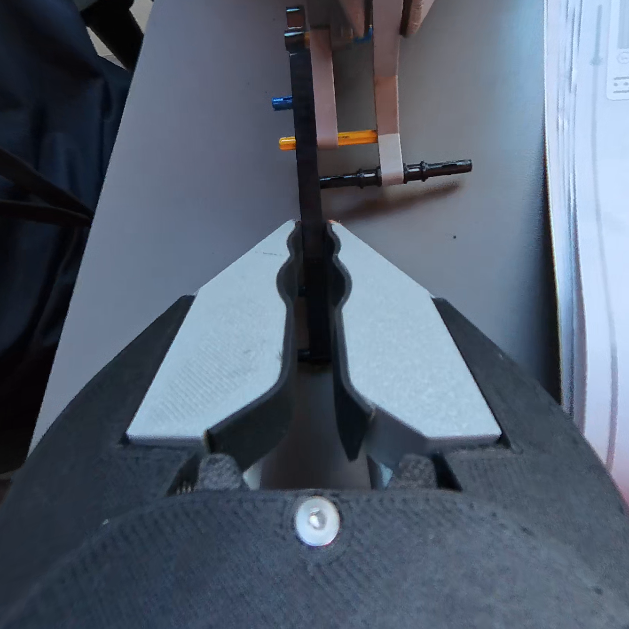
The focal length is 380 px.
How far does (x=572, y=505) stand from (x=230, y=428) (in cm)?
5.4

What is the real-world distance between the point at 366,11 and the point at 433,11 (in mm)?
77

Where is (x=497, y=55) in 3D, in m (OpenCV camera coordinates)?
(0.072, -0.101, 0.134)

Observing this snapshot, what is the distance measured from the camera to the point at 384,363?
80 millimetres

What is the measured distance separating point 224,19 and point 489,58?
0.460 ft

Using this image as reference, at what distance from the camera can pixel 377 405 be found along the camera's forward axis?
0.072 m

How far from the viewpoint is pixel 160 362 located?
79 millimetres

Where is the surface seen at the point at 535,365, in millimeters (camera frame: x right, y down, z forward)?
(70, 15, 123)

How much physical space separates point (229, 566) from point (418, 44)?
0.182m

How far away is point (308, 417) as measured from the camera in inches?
5.81

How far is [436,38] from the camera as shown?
0.143 meters

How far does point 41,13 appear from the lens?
0.719ft

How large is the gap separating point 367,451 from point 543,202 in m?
0.105

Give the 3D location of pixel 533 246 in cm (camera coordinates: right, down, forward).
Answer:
(7.4, -2.4, 12.6)

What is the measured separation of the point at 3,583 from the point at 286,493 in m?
0.036

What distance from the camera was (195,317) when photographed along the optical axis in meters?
0.090

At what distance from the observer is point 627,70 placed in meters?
0.118

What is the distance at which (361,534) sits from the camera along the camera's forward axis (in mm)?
53
